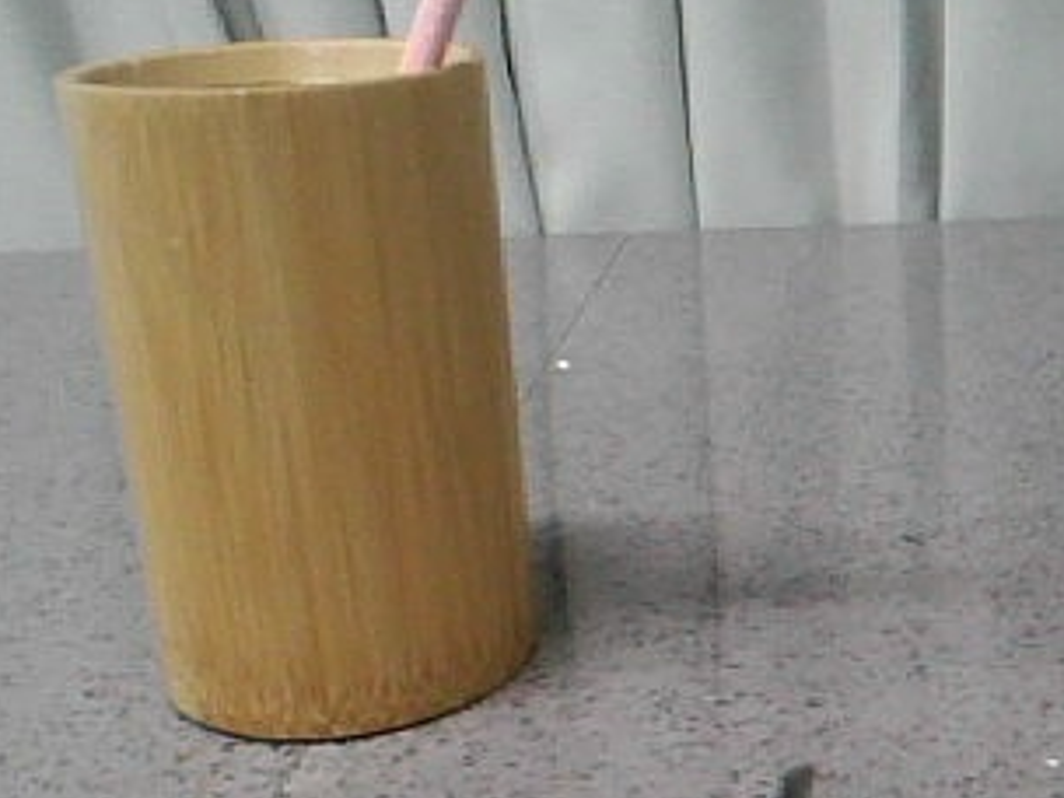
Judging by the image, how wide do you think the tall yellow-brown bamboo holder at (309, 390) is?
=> 7.5 cm
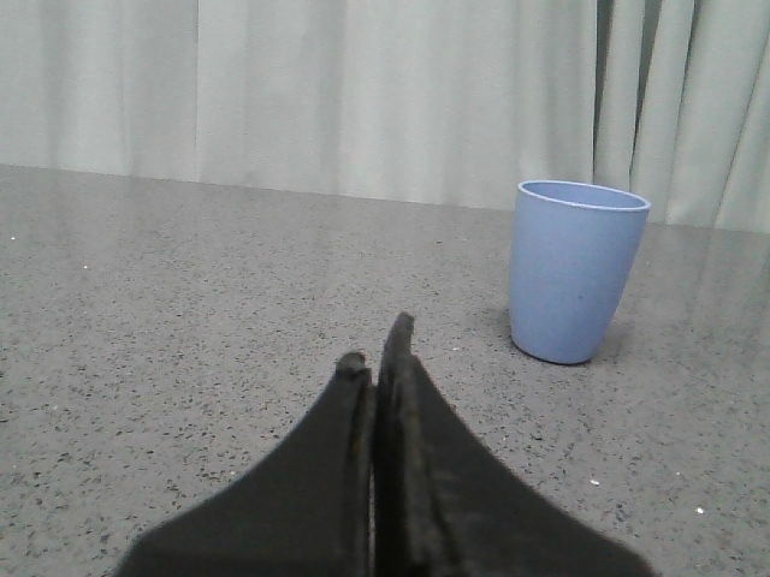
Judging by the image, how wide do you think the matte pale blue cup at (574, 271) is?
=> 6.8 cm
